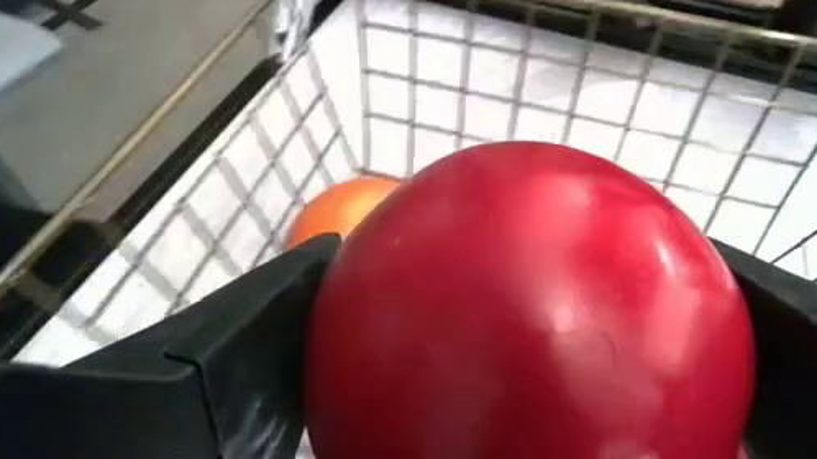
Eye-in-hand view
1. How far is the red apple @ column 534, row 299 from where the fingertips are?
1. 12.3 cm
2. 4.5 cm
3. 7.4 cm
2. 4.5 cm
